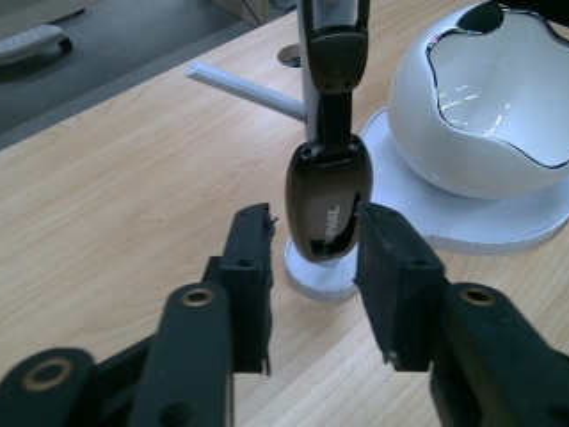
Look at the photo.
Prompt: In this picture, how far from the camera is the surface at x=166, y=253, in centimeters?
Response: Looks like 28.9 centimeters.

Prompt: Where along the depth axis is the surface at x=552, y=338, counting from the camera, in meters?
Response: About 0.235 meters.

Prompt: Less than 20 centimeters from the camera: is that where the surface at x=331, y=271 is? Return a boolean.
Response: false

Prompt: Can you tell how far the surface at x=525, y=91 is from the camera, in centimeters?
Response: The camera is 28.8 centimeters from the surface at x=525, y=91.

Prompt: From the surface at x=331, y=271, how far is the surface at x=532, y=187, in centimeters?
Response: Roughly 13.3 centimeters in a straight line.

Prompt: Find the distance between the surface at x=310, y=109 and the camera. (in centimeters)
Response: Close to 15.4 centimeters.

